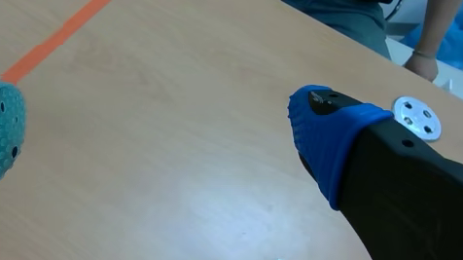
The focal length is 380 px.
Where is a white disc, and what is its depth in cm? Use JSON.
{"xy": [411, 111], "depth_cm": 57.6}
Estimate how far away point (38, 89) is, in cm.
42.6
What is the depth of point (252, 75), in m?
0.529
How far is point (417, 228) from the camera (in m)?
0.072
